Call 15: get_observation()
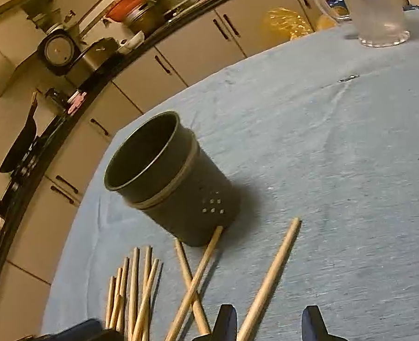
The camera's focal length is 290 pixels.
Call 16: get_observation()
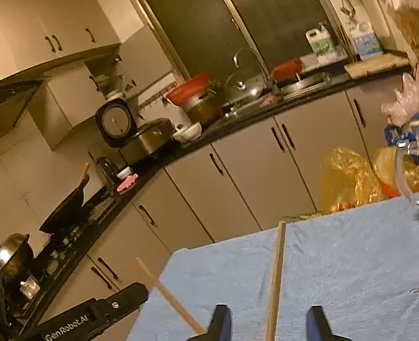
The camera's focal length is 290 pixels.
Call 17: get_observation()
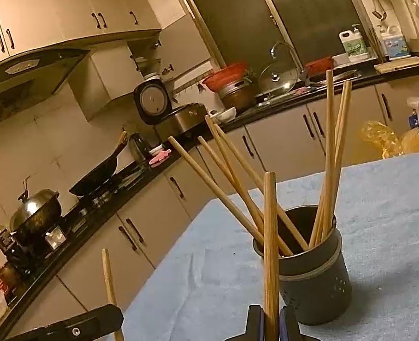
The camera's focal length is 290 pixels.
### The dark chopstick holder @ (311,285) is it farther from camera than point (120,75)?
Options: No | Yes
No

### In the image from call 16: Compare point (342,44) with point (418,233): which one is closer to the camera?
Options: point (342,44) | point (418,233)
point (418,233)

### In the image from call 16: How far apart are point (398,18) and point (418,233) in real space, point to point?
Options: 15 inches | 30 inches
30 inches

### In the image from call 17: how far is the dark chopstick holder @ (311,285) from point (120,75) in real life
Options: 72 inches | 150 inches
72 inches

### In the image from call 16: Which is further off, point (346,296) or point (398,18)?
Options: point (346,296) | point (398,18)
point (398,18)

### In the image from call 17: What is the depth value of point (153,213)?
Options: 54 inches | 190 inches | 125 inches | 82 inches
54 inches

